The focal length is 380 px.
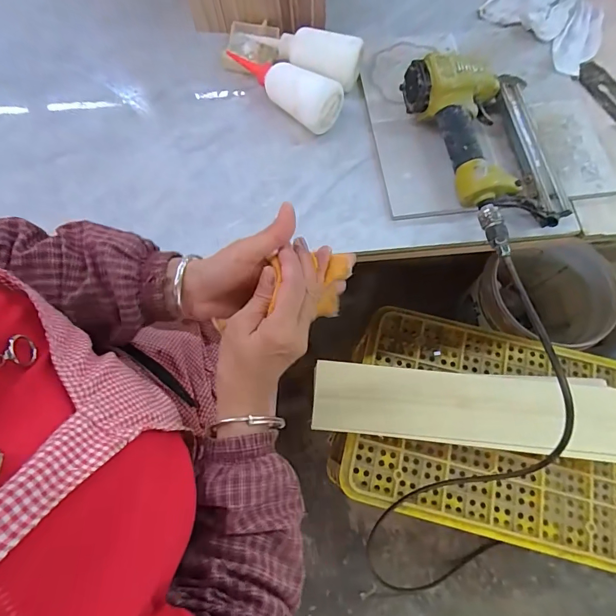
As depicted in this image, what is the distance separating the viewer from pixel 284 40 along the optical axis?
536 millimetres

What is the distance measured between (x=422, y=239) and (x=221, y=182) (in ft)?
0.877

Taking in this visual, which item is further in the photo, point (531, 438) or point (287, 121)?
point (531, 438)

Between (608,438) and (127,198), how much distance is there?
0.905 meters

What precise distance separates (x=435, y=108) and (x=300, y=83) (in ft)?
0.586

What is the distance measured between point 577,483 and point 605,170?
0.603 metres

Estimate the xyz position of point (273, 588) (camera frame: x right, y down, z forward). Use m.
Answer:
(-0.025, 0.203, 0.279)

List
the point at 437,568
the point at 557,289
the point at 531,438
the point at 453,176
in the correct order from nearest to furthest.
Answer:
1. the point at 453,176
2. the point at 531,438
3. the point at 437,568
4. the point at 557,289

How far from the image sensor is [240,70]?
55.4 centimetres

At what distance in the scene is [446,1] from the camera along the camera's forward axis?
0.611 meters

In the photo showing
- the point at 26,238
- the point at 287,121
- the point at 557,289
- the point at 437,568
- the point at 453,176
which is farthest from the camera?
the point at 557,289

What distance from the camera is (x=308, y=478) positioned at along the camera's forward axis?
1034 millimetres

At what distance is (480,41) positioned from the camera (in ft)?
1.952

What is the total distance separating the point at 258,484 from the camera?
28.6cm

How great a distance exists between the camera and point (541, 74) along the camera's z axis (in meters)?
0.547

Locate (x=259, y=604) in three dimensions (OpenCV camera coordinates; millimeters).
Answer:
(-33, 202, 262)

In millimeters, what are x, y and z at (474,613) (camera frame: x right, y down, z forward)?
(405, 740, 933)

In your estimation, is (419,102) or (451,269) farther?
(451,269)

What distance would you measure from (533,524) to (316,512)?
1.649 feet

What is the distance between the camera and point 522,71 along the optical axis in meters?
0.544

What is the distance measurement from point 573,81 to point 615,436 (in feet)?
2.033

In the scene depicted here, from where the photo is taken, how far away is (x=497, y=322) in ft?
3.059

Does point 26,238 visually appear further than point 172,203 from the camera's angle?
No
